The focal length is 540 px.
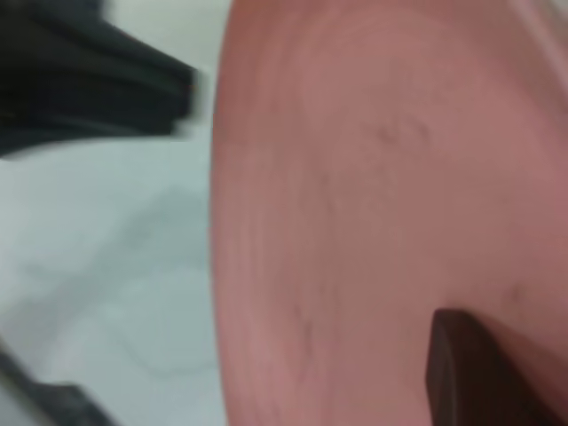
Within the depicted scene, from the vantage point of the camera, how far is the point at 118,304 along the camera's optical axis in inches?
19.79

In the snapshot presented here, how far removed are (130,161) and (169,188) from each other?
83 millimetres

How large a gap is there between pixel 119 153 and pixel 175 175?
10.6cm

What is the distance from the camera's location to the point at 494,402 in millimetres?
89

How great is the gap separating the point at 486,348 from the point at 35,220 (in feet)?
2.050

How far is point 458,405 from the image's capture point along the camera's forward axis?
89 mm

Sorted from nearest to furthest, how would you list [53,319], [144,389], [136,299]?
[144,389], [136,299], [53,319]

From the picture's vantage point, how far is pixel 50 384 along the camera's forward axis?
510mm

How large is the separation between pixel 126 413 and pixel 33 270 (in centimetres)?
23.6

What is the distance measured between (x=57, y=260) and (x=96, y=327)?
0.385ft

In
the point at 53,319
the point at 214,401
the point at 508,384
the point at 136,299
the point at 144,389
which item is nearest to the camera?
the point at 508,384

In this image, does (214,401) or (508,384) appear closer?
(508,384)

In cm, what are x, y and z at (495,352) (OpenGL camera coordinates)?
(4.2, -2.6, -10.5)

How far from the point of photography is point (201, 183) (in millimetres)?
515

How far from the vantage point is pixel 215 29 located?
59.7cm

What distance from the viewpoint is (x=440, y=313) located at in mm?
124

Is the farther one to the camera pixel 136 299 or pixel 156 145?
pixel 156 145

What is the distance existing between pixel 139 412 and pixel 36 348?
165 mm

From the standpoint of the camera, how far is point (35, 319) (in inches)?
22.03

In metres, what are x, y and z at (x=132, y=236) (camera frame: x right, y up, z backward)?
(-0.145, -0.019, -0.535)

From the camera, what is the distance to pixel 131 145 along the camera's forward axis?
603mm

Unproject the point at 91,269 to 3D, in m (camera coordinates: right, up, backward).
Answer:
(-0.188, -0.052, -0.546)
